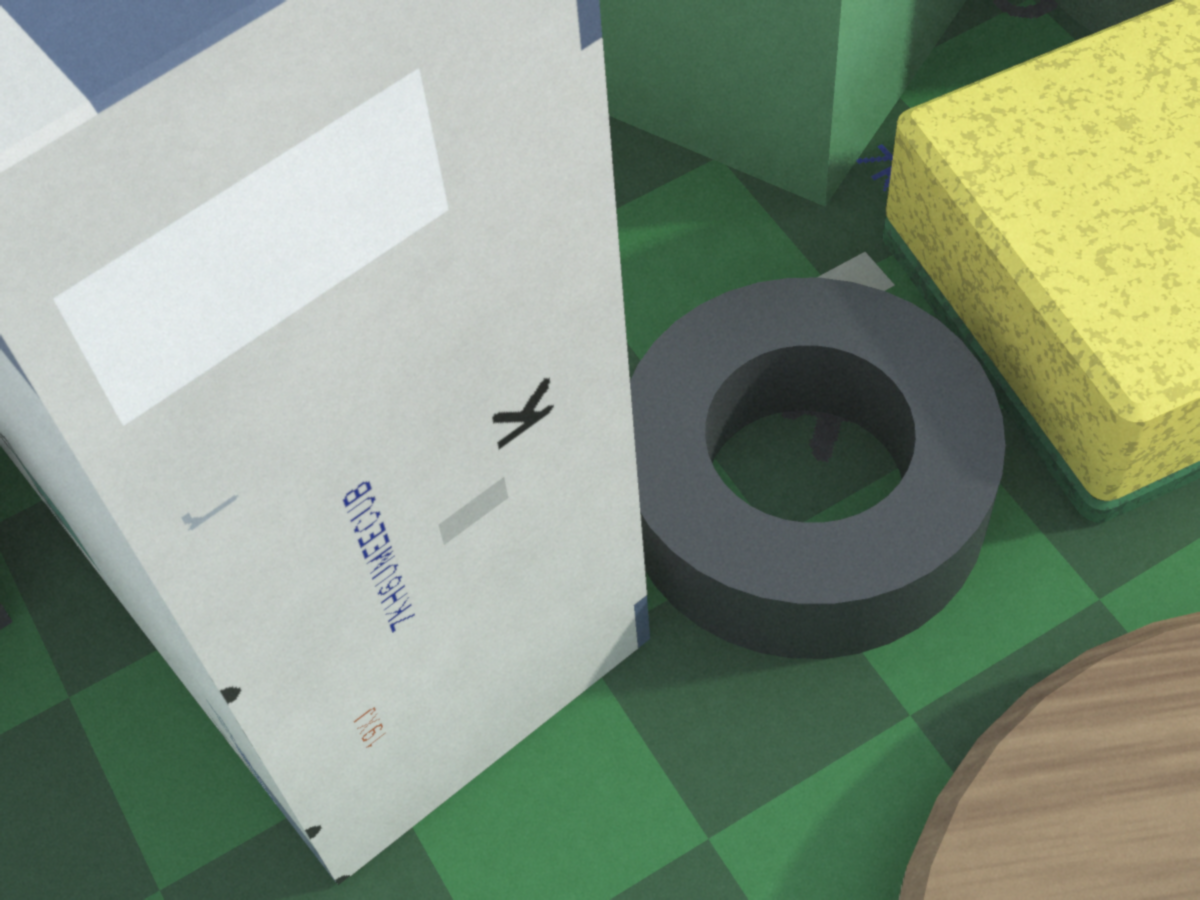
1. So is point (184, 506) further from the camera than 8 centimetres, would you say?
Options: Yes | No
Yes
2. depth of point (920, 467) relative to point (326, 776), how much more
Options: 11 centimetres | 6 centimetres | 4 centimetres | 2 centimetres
4 centimetres
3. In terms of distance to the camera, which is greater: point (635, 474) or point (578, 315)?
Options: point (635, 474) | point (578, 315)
point (635, 474)
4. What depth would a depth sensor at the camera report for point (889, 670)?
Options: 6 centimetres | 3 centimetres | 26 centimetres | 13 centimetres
26 centimetres
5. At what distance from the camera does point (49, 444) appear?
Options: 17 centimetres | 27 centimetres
17 centimetres
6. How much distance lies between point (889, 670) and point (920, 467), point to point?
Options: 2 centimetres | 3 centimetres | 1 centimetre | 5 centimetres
3 centimetres
